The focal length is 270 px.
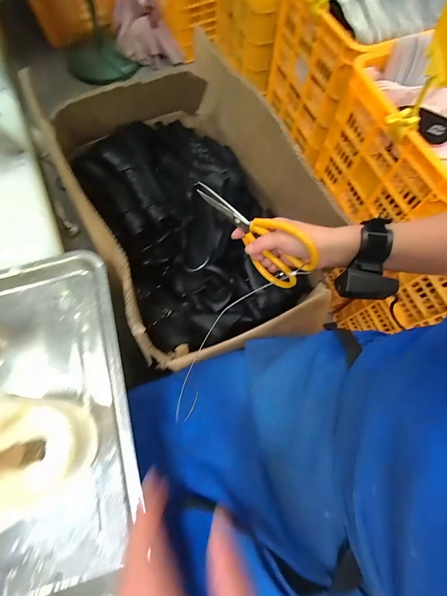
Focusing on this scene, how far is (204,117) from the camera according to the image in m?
0.644

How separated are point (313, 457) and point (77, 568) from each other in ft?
0.894

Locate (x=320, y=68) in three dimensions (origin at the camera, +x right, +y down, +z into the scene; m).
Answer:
(0.264, -0.620, 0.737)

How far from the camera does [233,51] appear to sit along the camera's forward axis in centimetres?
106.9

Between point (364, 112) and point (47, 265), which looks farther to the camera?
point (364, 112)

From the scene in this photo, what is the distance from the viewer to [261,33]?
891 mm

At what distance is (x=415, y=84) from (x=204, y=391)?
78.2cm

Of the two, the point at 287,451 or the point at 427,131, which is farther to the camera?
the point at 427,131

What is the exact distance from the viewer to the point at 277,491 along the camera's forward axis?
32.4 centimetres

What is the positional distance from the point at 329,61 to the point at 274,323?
704mm

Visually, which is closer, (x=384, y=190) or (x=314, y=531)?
(x=314, y=531)

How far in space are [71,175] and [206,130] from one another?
391 millimetres

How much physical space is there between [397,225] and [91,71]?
198.6 cm

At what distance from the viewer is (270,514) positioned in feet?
1.074

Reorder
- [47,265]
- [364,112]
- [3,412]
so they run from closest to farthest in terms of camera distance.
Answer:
1. [3,412]
2. [47,265]
3. [364,112]

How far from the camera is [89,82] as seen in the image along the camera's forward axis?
158.6 cm

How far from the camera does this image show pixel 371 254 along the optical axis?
0.329m

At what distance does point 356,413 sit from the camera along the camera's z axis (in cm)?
25.5

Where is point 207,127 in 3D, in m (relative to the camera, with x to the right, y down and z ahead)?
(-0.038, -0.413, 0.658)

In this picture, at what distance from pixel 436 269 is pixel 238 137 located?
515 mm

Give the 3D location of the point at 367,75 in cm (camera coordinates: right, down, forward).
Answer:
(33.2, -51.2, 62.8)

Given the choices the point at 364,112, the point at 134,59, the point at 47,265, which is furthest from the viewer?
the point at 134,59

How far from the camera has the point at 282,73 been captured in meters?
0.892
